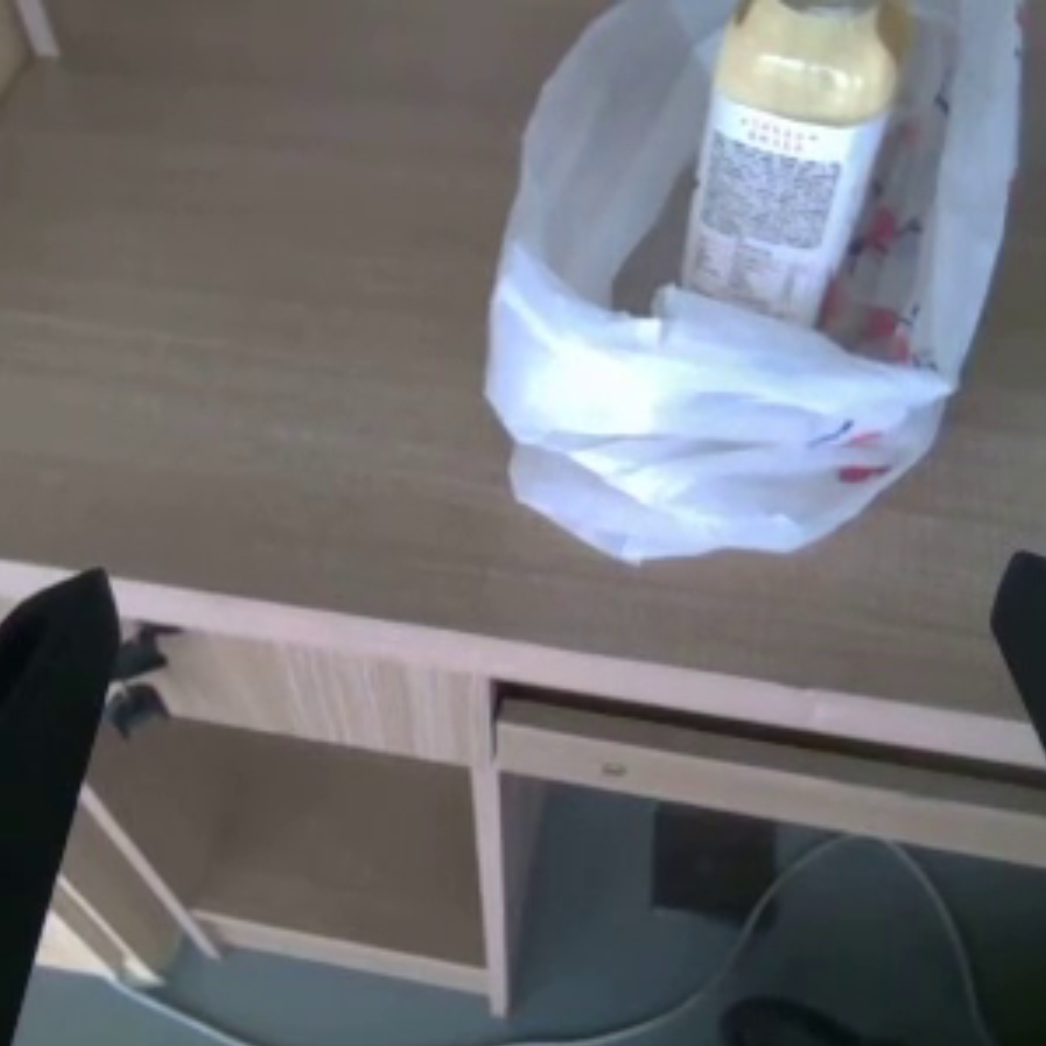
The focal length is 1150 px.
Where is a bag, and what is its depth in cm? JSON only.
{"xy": [718, 425], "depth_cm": 36.1}
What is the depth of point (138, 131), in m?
0.55
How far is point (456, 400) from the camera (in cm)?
45.0
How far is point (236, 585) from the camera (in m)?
0.41
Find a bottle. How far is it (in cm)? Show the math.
Location: (806, 64)
Edges: (703, 137), (868, 168)
Size in the image = √((868 - 703)² + (168 - 137)²) = 168 px
True size ≈ 5.4 cm
Distance from the camera = focal length × true size / size in the image = 1150 × 5.4 / 168 = 37.0 cm
